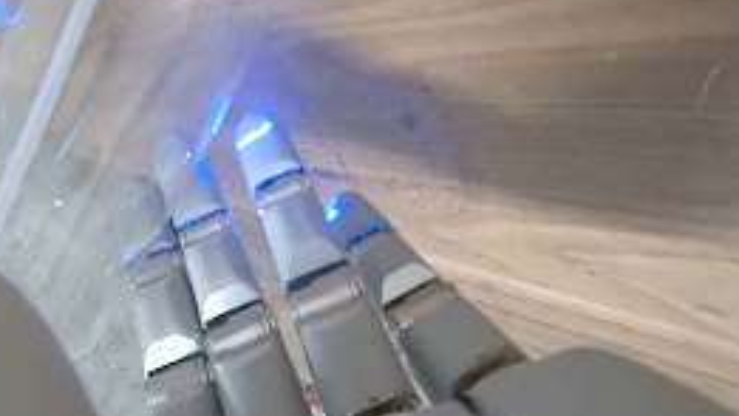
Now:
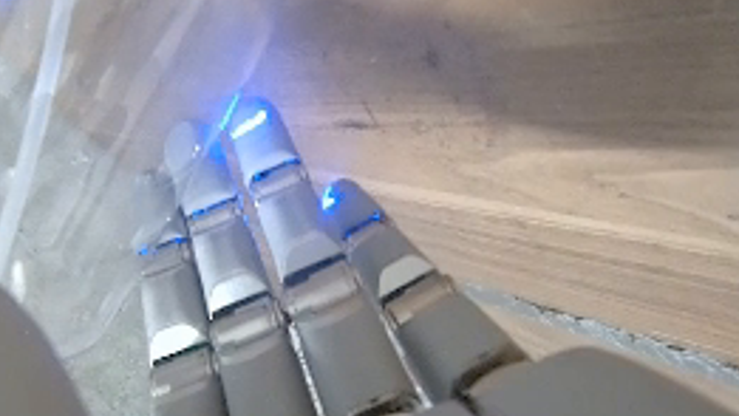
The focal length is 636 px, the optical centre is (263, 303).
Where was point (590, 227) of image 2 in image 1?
[558, 300]
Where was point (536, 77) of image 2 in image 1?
[513, 151]
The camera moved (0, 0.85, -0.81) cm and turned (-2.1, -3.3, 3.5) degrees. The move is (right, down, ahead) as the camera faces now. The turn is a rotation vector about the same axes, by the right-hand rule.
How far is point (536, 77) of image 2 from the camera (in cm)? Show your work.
In image 1: (513, 151)
Lens distortion: small, but non-square pixels can throw off triangulation
Depth by eye ≈ 17.5 cm
